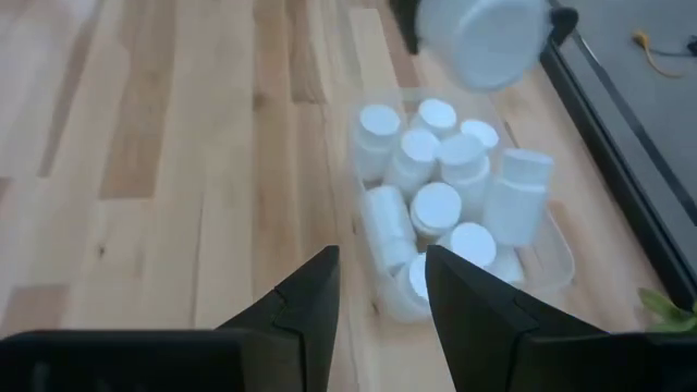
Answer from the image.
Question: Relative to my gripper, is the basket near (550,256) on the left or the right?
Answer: right

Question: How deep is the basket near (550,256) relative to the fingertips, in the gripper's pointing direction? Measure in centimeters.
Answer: 21.3

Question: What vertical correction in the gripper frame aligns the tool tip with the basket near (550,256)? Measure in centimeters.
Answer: down by 12.2

